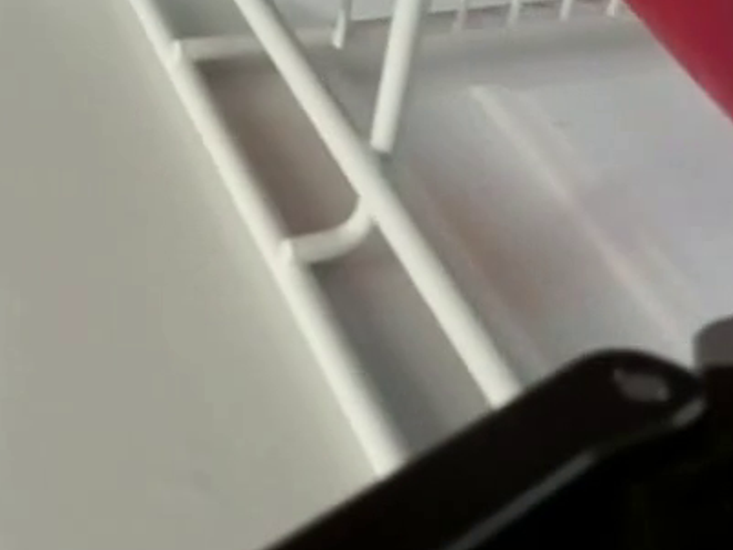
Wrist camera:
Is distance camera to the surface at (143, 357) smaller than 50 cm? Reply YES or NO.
YES
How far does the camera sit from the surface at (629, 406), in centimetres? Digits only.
11.6
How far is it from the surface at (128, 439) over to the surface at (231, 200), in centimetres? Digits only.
5.9
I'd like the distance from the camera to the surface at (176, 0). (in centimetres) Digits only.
32.0
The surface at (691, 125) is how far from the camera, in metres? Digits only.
0.306
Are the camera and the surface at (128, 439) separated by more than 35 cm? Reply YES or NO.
NO
